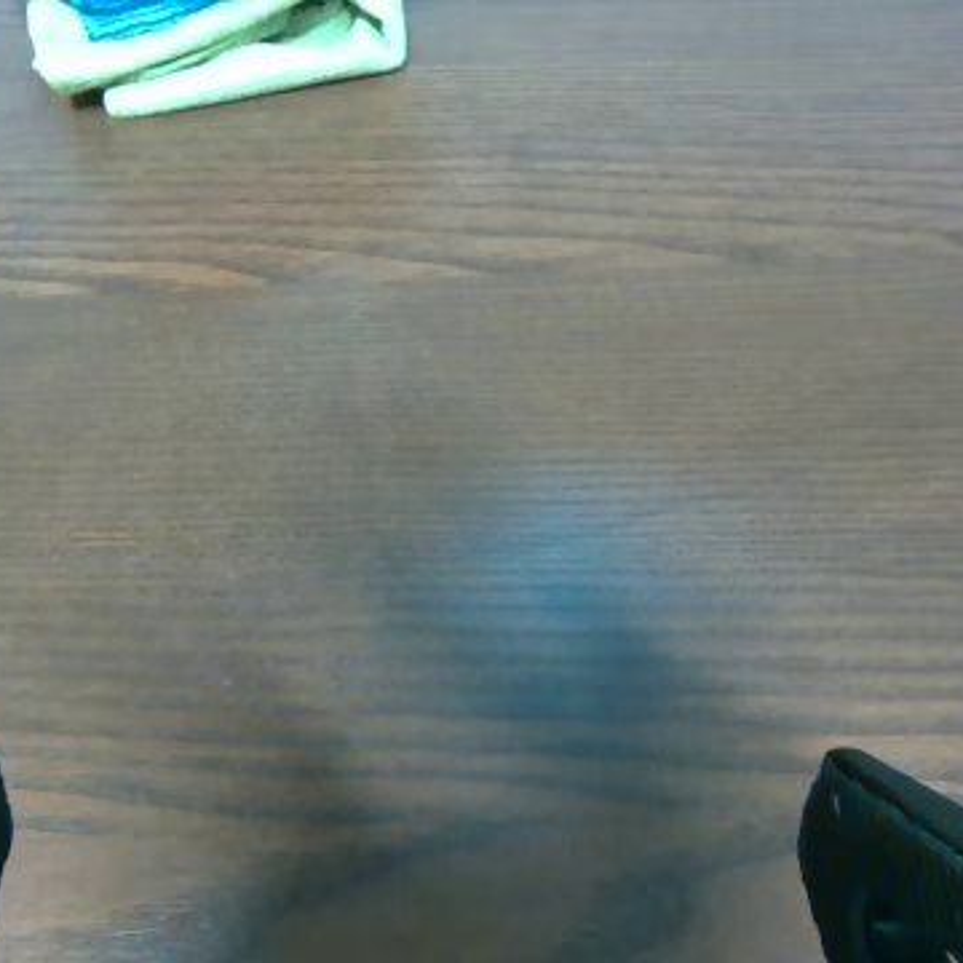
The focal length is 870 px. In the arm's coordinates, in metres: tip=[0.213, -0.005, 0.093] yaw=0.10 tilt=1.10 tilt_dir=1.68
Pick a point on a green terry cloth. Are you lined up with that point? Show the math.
Green terry cloth: pixel (250, 49)
Spot straight below the gripper: (402, 949)
Error right in the picture ≈ -0.065 m
Error up in the picture ≈ 0.334 m
Picture right, in the arm's axes = (cos(yaw), sin(yaw)) = (cos(0.10), sin(0.10)) = (0.995, 0.100)
Picture up, in the arm's axes = (-sin(yaw), cos(yaw)) = (-0.100, 0.995)
Move = error right * picture right + error up * picture up = -0.065 * (0.995, 0.100) + 0.334 * (-0.100, 0.995) = (-0.098, 0.326) m
New position = tip + move = (0.213, -0.005) + (-0.098, 0.326) = (0.115, 0.321) m
Length of the move = sqrt((-0.098)^2 + 0.326^2) = 0.340 m
Lined up (within 0.02 m)? 0.340 >= 0.02, so no
